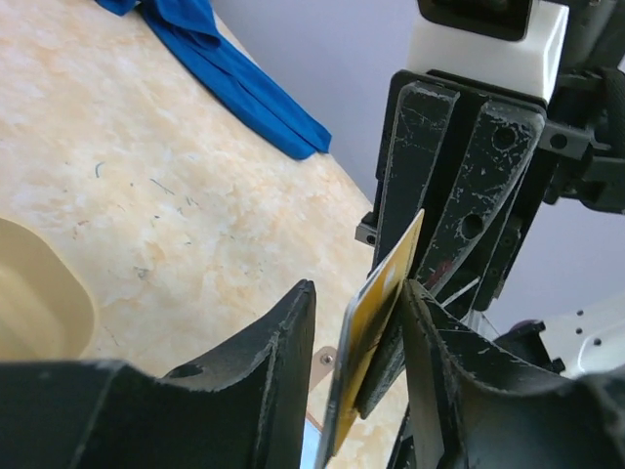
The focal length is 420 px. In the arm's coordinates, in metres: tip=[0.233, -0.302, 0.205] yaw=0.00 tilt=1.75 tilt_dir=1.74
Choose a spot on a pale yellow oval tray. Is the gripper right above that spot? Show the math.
Pale yellow oval tray: pixel (15, 310)
Going straight down, the gripper lands at: (357, 289)
Gap right in the image: about -0.097 m
Gap up in the image: about 0.059 m, after correcting for the viewing angle (in raw pixels, the point is below the landing spot)
Image right, in the arm's axes = (cos(yaw), sin(yaw)) = (cos(0.00), sin(0.00)) = (1.000, 0.000)
Image up, in the arm's axes = (-sin(yaw), cos(yaw)) = (0.000, 1.000)
Move = gap right * image right + gap up * image up = -0.097 * (1.000, 0.000) + 0.059 * (0.000, 1.000) = (-0.097, 0.059) m
Goal = tip + move = (0.233, -0.302) + (-0.097, 0.059) = (0.136, -0.243) m
Distance to move = sqrt((-0.097)^2 + 0.059^2) = 0.114 m
Lined up (within 0.02 m)? 0.114 >= 0.02, so no
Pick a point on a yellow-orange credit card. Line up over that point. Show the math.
Yellow-orange credit card: pixel (366, 313)
Going straight down, the gripper lands at: (357, 289)
Gap right in the image: about -0.008 m, after correcting for the viewing angle (in raw pixels, the point is right of the landing spot)
Gap up in the image: about -0.027 m
Image right, in the arm's axes = (cos(yaw), sin(yaw)) = (cos(0.00), sin(0.00)) = (1.000, 0.000)
Image up, in the arm's axes = (-sin(yaw), cos(yaw)) = (0.000, 1.000)
Move = gap right * image right + gap up * image up = -0.008 * (1.000, 0.000) + (-0.027) * (0.000, 1.000) = (-0.008, -0.027) m
Goal = tip + move = (0.233, -0.302) + (-0.008, -0.027) = (0.225, -0.329) m
Distance to move = sqrt((-0.008)^2 + (-0.027)^2) = 0.028 m
Lined up before the move (within 0.02 m)? 0.028 >= 0.02, so no
